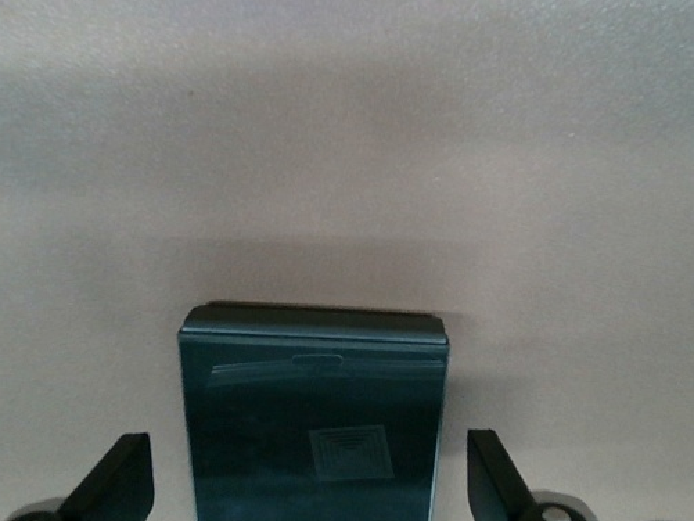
the surface at <308, 265> observed depth (millimeters): 145
the surface at <479, 180> or the surface at <159, 509> in front: surface at <479, 180>
range the surface at <159, 509> to the surface at <222, 140> (millimeters): 125
